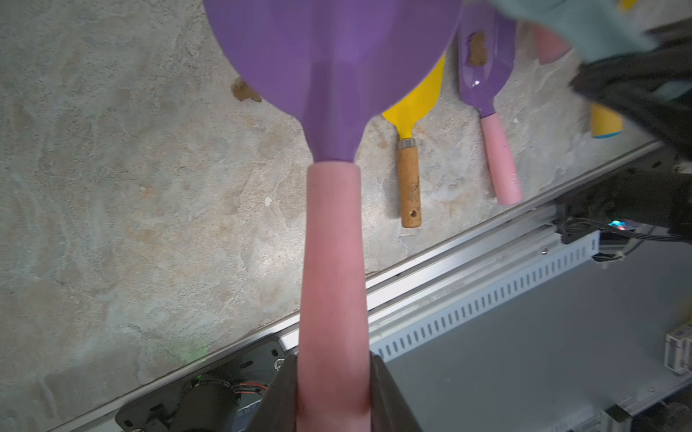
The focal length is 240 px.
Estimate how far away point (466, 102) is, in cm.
26.4
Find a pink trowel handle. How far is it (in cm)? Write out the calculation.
Location: (501, 159)
Edges: (489, 115), (511, 204)
Size in pixels = √((511 - 489)² + (204 - 115)²) = 92 px
True size ≈ 10.1 cm
Distance from the camera = focal length · true size / size in pixels = 240 · 10.1 / 92 = 26.3 cm
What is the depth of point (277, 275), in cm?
27.6
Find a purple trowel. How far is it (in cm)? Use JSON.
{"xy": [484, 24], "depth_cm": 23.6}
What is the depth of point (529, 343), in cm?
40.4
